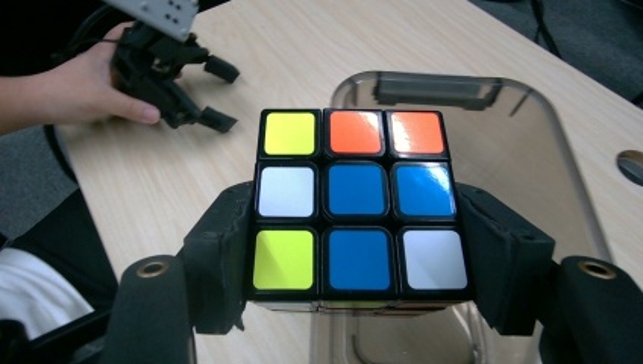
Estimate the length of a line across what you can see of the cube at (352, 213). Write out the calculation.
True span ≈ 5.4 cm
Edges: (254, 213), (457, 213)
Apparent span = 457 - 254 = 203 px
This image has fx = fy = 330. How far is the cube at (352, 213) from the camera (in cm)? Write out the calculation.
Depth = focal length * true span / apparent span = 330 * 5.4 / 203 = 8.8 cm
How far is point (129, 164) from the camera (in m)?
0.37
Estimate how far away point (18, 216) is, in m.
1.04
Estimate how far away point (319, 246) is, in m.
0.09
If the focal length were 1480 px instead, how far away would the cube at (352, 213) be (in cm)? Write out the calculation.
Depth = focal length * true span / apparent span = 1480 * 5.4 / 203 = 39.4 cm
